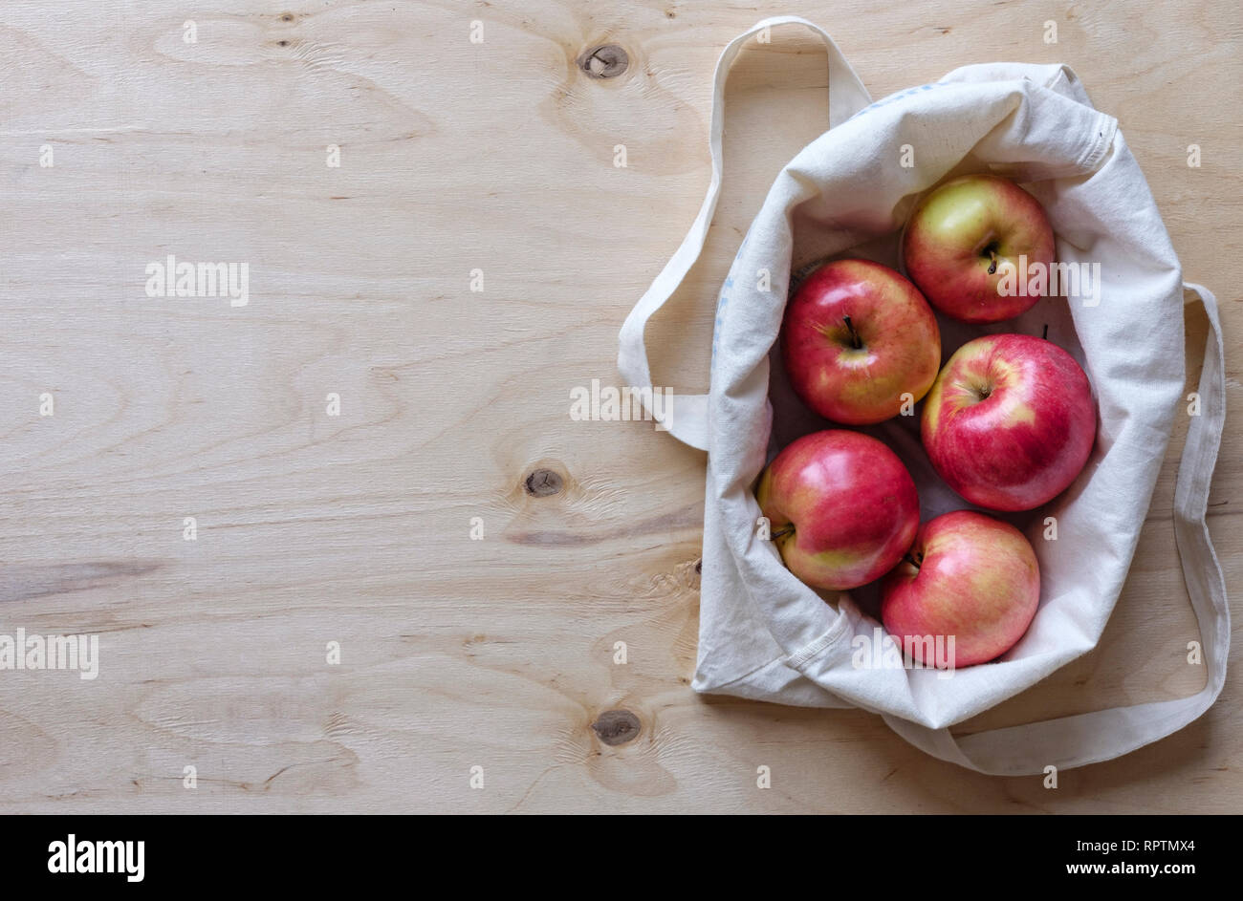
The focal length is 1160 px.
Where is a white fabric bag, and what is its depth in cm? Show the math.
Pixel: (1102, 339)
Opposite edges: (935, 85), (972, 768)
Apparent size = sqrt((972 - 935)**2 + (768 - 85)**2) = 684 px
True size ~ 32.0 cm
Depth = focal length * true size / apparent size = 1160 * 32.0 / 684 = 54.3 cm
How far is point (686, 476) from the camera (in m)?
0.580
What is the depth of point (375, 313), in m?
0.578
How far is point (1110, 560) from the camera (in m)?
0.541
